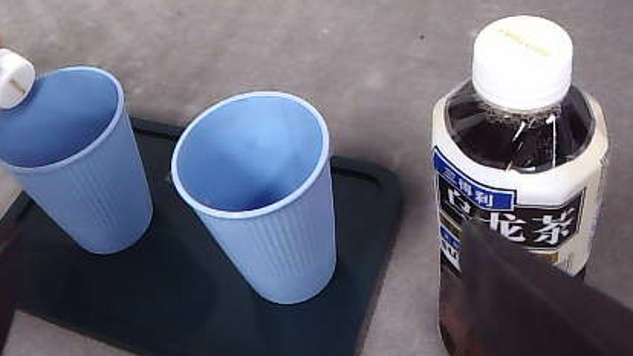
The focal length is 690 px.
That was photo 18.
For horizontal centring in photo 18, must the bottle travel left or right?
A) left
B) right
A
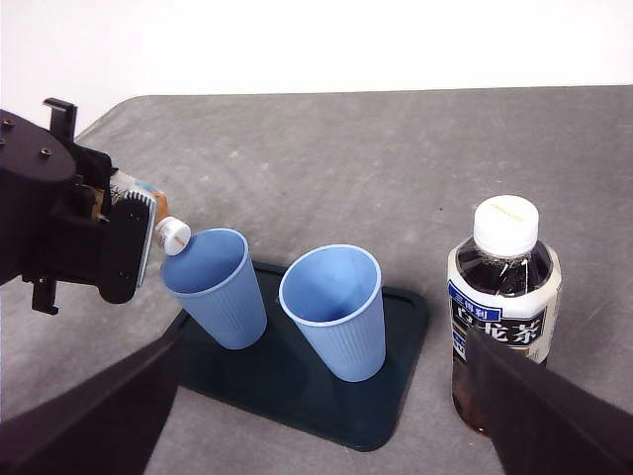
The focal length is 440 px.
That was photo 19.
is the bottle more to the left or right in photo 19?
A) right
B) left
A
